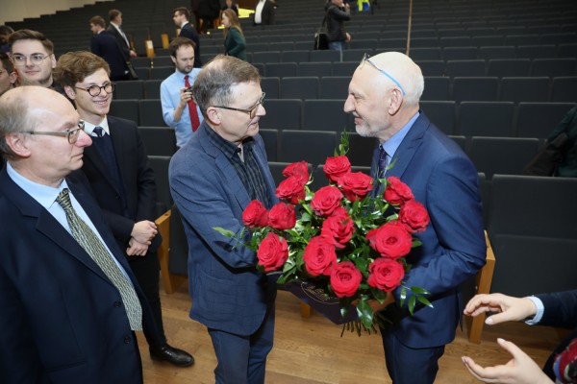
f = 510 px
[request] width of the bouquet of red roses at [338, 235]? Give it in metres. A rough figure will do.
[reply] The bouquet of red roses at [338, 235]: about 0.4 meters.
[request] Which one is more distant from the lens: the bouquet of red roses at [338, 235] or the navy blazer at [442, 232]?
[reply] The navy blazer is the more distant one.
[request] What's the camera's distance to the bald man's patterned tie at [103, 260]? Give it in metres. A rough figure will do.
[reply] The depth is 1.6 meters.
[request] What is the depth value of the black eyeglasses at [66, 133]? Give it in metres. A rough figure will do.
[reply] Somewhere near 1.5 meters.
